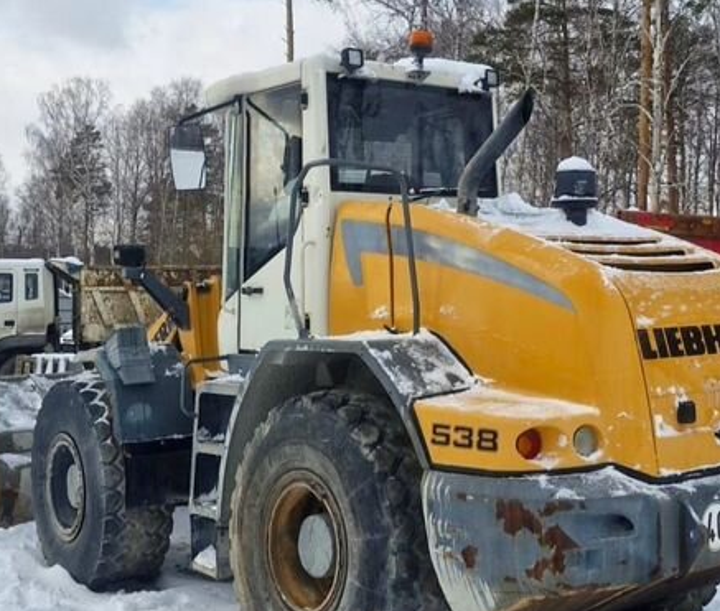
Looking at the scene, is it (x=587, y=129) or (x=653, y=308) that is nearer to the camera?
(x=653, y=308)

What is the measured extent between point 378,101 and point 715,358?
7.11 ft

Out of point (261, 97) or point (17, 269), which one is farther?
point (17, 269)

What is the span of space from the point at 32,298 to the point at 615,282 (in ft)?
54.2

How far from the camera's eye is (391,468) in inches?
164

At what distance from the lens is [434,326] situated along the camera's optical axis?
4.40 m

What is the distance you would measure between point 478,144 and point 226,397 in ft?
6.15

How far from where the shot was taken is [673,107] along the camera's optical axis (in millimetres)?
30324

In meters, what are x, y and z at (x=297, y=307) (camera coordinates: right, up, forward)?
(-0.29, -0.01, 5.10)

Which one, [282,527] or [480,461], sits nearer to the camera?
[480,461]

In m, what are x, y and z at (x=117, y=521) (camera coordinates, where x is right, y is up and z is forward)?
(-1.34, -1.20, 6.03)

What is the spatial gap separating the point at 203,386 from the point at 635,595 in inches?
107

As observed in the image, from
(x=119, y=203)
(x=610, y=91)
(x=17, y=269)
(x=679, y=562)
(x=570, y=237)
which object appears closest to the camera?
(x=679, y=562)

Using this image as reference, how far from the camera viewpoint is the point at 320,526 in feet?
14.7

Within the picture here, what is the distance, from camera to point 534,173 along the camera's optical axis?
31.3 meters

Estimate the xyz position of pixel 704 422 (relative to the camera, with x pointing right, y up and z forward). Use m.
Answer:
(1.28, -0.44, 3.95)

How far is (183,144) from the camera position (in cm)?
567

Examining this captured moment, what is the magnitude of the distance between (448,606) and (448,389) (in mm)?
826

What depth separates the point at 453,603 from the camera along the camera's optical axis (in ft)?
12.5

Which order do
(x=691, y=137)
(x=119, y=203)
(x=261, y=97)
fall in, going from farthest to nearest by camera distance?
(x=119, y=203) > (x=691, y=137) > (x=261, y=97)

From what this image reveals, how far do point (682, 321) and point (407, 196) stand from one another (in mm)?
1230

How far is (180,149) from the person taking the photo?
5667 mm

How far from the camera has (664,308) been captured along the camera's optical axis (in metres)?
3.99
